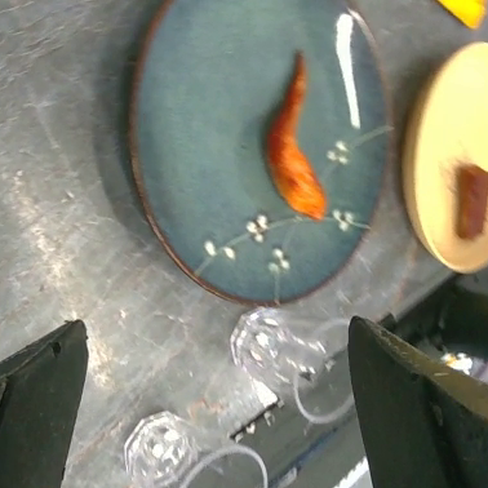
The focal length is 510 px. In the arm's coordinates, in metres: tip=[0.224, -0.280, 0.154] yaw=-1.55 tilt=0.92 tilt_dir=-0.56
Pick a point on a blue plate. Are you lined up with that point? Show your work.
Blue plate: at (225, 39)
Where the gripper would land if lowered straight down: (54, 276)
Offset right in the image: about 0.106 m
Offset up in the image: about 0.135 m
Image right, in the arm's axes = (cos(yaw), sin(yaw)) = (cos(-1.55), sin(-1.55)) = (0.021, -1.000)
Image up, in the arm's axes = (-sin(yaw), cos(yaw)) = (1.000, 0.021)
Move = offset right * image right + offset up * image up = 0.106 * (0.021, -1.000) + 0.135 * (1.000, 0.021) = (0.137, -0.103) m
Goal = tip + move = (0.224, -0.280) + (0.137, -0.103) = (0.361, -0.383) m
Distance to move = sqrt(0.137^2 + (-0.103)^2) = 0.171 m
Lined up (within 0.02 m)? 0.171 >= 0.02, so no
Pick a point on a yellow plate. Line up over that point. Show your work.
Yellow plate: at (471, 116)
Where the gripper would land if lowered straight down: (54, 276)
Offset right in the image: about 0.394 m
Offset up in the image: about 0.115 m
Image right, in the arm's axes = (cos(yaw), sin(yaw)) = (cos(-1.55), sin(-1.55)) = (0.021, -1.000)
Image up, in the arm's axes = (-sin(yaw), cos(yaw)) = (1.000, 0.021)
Move = offset right * image right + offset up * image up = 0.394 * (0.021, -1.000) + 0.115 * (1.000, 0.021) = (0.123, -0.392) m
Goal = tip + move = (0.224, -0.280) + (0.123, -0.392) = (0.347, -0.672) m
Distance to move = sqrt(0.123^2 + (-0.392)^2) = 0.411 m
Lined up before moving (within 0.02 m)? 0.411 >= 0.02, so no
